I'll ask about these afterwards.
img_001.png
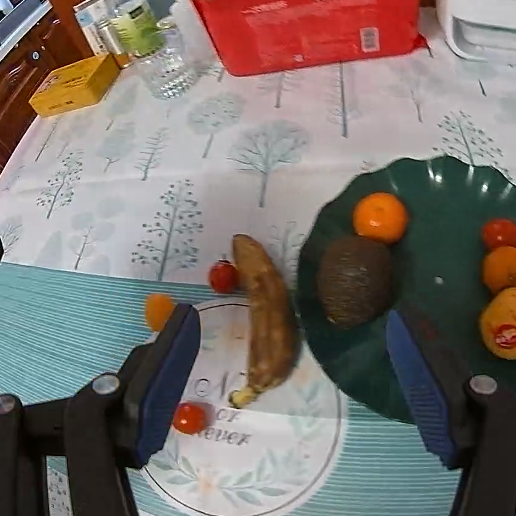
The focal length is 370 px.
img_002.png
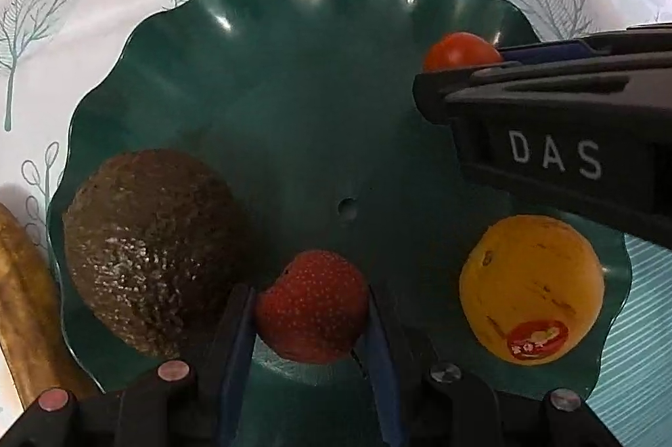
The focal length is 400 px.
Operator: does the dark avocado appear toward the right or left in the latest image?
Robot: Left
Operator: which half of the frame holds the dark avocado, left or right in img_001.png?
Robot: Right
